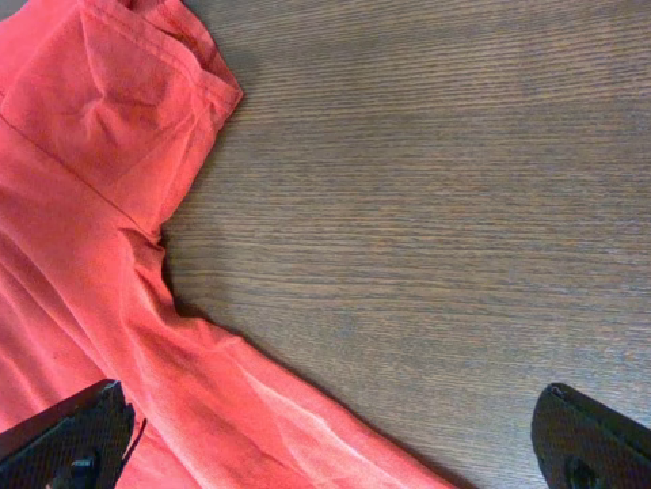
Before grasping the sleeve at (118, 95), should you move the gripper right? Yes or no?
No

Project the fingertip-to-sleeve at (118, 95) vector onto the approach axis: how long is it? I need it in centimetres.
20.7

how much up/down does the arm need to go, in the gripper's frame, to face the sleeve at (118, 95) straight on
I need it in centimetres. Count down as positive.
-4.2

